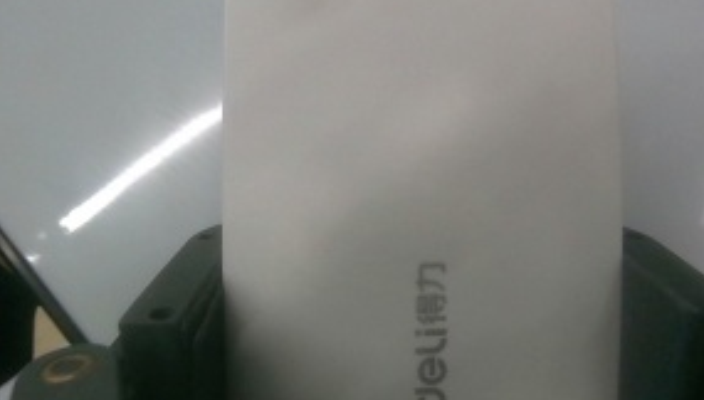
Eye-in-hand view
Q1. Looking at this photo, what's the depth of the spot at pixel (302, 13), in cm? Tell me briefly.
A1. It's about 8.8 centimeters away.

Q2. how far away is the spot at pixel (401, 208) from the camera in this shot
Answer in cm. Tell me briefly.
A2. The spot at pixel (401, 208) sits about 8.5 centimeters away.

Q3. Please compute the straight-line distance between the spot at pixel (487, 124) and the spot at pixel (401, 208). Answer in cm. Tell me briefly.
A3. approx 1.9 centimeters

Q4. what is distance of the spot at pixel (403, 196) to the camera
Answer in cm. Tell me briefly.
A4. It's about 8.5 centimeters away.

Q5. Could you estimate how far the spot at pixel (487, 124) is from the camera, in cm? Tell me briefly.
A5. 8.6 centimeters, roughly.

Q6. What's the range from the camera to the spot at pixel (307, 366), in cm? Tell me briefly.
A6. Close to 8.4 centimeters.

